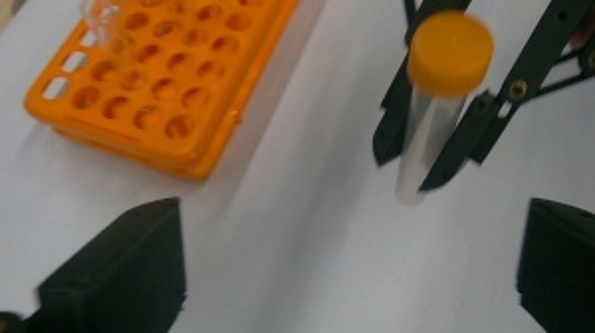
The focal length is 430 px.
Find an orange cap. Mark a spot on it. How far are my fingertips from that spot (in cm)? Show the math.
Where the fingertips would meet: at (352, 217), depth ≈ 11.2 cm
Orange cap: at (451, 48), depth ≈ 10.8 cm
Ahead = object depth - fingertip depth = 10.8 - 11.2 = -0.4 cm
Right of the fingertips ≈ 2.4 cm
Down from the fingertips ≈ -4.3 cm
Total distance = sqrt(ahead^2 + right^2 + down^2) = sqrt((-0.4)^2 + 2.4^2 + (-4.3)^2) = 4.9 cm
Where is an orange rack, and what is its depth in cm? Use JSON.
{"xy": [163, 119], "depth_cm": 26.3}
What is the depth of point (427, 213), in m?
0.287
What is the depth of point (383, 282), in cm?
27.0
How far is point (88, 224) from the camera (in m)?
0.288
